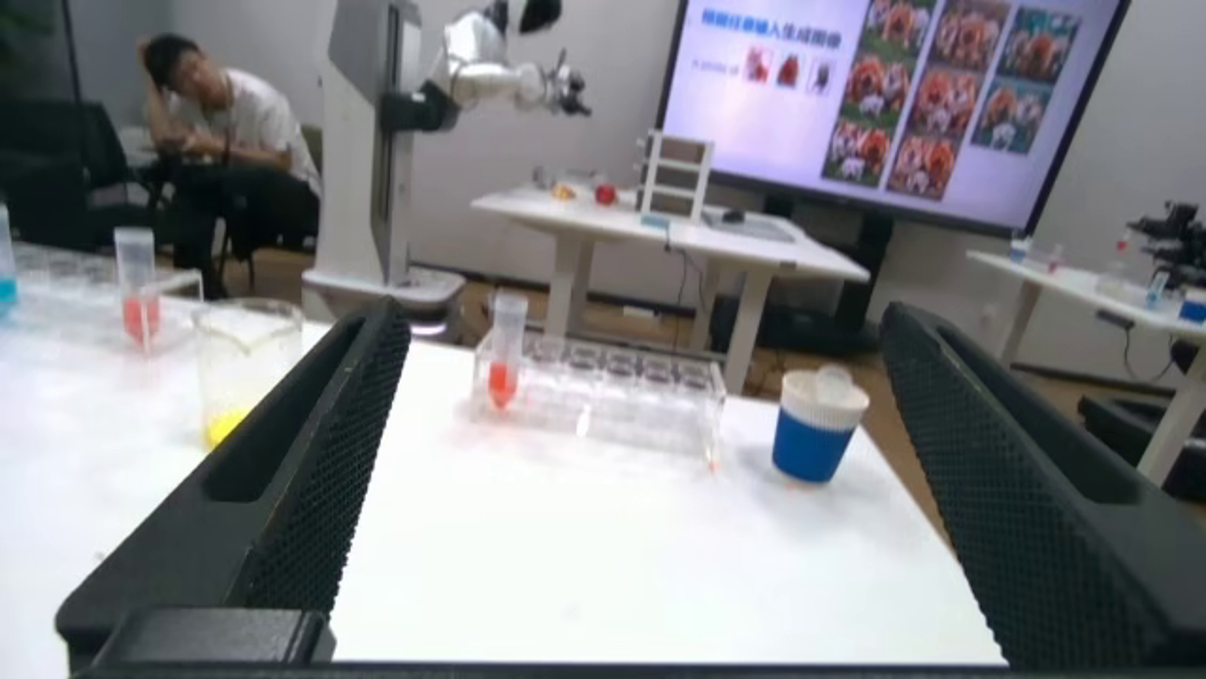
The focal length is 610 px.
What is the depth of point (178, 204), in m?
2.32
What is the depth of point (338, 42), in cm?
204.0
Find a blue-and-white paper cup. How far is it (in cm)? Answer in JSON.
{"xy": [822, 406], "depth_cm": 54.6}
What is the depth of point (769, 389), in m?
2.77
